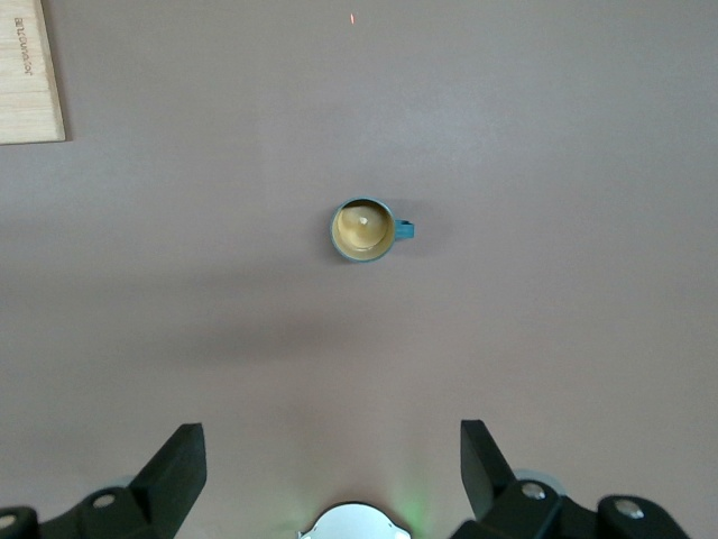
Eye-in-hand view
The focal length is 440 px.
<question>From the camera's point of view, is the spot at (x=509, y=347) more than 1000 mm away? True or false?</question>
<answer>False</answer>
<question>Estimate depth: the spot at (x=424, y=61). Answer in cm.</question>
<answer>~59.0 cm</answer>
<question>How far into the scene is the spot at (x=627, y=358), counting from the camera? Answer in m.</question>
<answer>~0.666 m</answer>
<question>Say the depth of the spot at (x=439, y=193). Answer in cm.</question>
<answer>~62.4 cm</answer>
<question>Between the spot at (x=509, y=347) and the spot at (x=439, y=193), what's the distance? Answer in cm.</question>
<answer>~26.0 cm</answer>
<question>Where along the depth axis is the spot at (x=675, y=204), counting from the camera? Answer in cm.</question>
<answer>~61.9 cm</answer>
